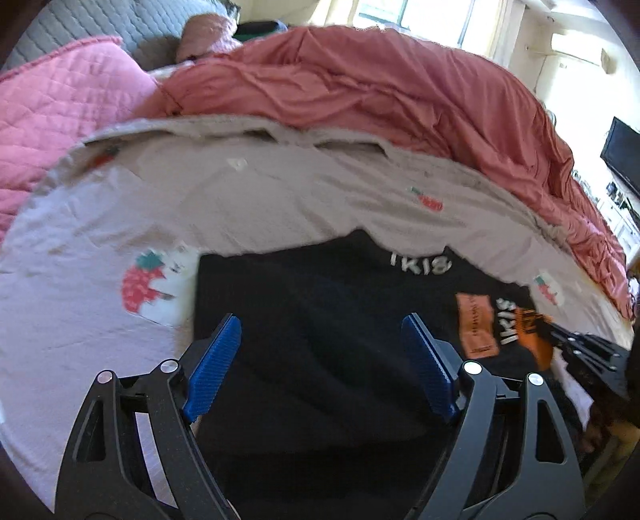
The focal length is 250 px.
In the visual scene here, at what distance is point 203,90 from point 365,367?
0.61 m

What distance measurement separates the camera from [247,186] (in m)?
0.31

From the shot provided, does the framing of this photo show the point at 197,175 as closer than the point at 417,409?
No

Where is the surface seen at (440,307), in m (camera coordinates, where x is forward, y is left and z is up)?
(0.212, -0.116, -0.050)

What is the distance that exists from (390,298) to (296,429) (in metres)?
0.14

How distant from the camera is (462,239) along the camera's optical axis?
0.34m

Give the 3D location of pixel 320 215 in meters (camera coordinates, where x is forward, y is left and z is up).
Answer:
(0.296, -0.001, 0.049)

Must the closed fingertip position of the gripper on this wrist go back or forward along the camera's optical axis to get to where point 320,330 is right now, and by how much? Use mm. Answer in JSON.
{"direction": "forward", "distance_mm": 27}

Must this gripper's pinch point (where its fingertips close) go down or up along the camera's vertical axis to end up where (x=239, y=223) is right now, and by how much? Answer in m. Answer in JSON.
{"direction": "up", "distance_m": 0.070}

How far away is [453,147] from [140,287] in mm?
687

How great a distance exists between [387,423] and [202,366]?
0.371ft

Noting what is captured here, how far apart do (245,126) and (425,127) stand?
407 millimetres

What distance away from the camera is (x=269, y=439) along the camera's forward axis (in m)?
0.10

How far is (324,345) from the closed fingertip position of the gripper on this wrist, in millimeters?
31

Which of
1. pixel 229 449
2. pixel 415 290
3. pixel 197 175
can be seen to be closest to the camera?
pixel 229 449

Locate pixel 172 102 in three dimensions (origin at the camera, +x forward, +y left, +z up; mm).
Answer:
(465, 382, 399)

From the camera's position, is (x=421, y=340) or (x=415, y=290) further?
(x=415, y=290)

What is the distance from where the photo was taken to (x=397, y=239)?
30.0 centimetres

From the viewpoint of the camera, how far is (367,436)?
11.0 centimetres

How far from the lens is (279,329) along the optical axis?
157mm

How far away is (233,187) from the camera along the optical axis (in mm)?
301

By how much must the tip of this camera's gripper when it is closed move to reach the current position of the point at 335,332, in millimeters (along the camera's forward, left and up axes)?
(27, -11, -16)

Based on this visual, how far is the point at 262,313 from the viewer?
0.16 metres

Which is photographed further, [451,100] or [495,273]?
[451,100]

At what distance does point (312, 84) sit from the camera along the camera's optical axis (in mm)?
434

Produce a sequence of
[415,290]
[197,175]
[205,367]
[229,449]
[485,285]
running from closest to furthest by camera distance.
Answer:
[205,367] → [229,449] → [415,290] → [485,285] → [197,175]

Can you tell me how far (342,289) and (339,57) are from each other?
52.8 cm
